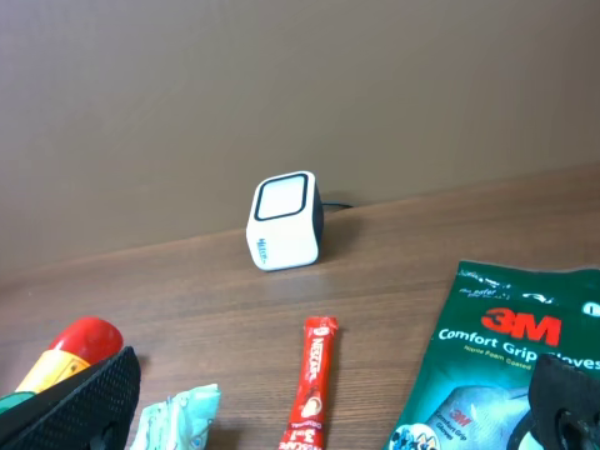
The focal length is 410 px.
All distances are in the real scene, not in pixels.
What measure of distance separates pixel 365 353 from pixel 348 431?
0.077m

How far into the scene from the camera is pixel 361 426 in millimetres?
288

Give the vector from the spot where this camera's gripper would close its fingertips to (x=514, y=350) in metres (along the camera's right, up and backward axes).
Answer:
(0.147, -0.057, -0.186)

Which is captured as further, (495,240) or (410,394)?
(495,240)

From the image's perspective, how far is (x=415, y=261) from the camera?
452 millimetres

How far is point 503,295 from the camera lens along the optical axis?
33.6 cm

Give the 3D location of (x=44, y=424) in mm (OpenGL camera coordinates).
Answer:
(-41, -32, -69)

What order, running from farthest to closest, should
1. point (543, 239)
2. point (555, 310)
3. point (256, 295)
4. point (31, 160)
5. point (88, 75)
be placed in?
point (31, 160) > point (88, 75) > point (256, 295) > point (543, 239) > point (555, 310)

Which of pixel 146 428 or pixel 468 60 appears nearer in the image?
pixel 146 428

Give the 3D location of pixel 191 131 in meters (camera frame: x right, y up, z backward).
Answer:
(-0.163, 0.143, -0.636)

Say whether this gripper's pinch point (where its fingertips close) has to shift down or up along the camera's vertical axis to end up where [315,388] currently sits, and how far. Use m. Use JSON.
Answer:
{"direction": "down", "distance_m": 0.094}

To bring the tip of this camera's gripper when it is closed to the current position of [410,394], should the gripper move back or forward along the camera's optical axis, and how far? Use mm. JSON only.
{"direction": "forward", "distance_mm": 177}

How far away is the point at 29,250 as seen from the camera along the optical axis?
83.4 centimetres

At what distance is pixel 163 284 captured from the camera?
1.967ft

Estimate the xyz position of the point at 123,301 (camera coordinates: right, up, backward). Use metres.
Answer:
(-0.246, -0.108, -0.590)

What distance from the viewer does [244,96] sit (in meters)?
0.591

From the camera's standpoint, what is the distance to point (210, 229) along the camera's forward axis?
2.356 feet

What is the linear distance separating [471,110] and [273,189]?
11.45 inches

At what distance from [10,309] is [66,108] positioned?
338 mm

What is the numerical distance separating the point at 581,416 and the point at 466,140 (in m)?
0.534

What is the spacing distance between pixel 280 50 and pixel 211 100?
12.8 centimetres

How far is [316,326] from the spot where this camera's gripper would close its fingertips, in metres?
0.294

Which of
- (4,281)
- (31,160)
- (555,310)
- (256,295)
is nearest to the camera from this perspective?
(555,310)

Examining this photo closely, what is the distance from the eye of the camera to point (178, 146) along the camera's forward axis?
65.5 centimetres

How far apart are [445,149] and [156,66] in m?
0.430

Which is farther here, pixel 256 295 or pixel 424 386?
pixel 256 295

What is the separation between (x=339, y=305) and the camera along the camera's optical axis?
0.425m
